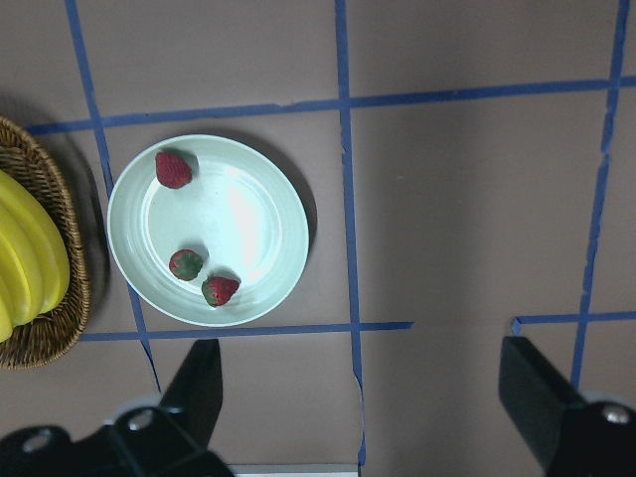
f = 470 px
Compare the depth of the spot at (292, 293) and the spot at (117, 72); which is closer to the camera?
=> The spot at (117, 72)
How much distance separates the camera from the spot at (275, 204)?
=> 45.2 centimetres
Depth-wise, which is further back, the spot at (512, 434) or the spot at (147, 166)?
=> The spot at (512, 434)
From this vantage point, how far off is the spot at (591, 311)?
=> 48.3 centimetres
